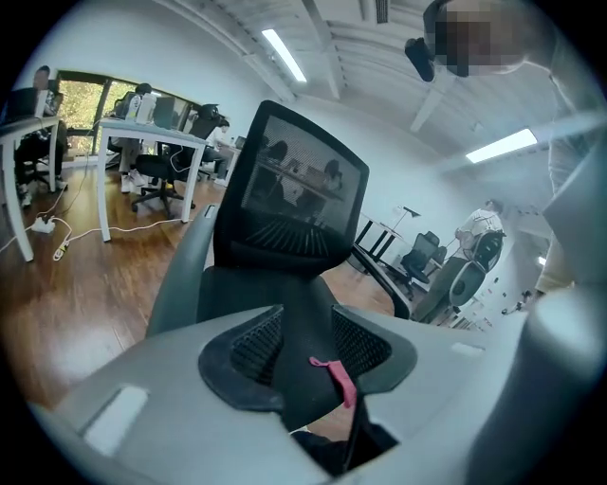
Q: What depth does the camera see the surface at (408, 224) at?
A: 2505 mm
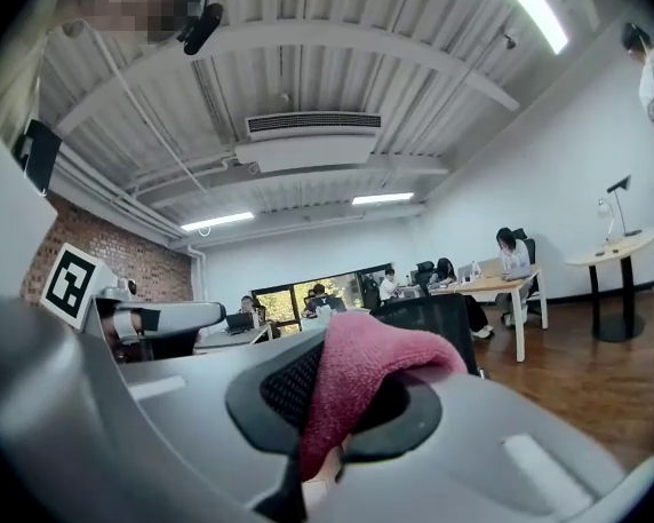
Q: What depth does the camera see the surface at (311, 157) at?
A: 1827 mm
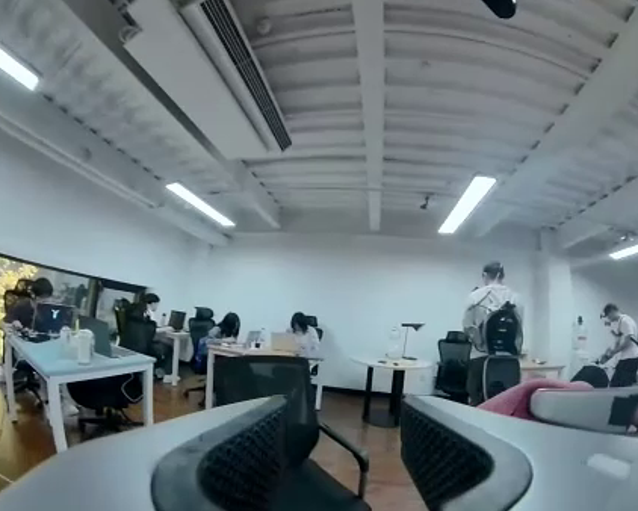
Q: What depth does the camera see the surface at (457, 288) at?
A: 3222 mm
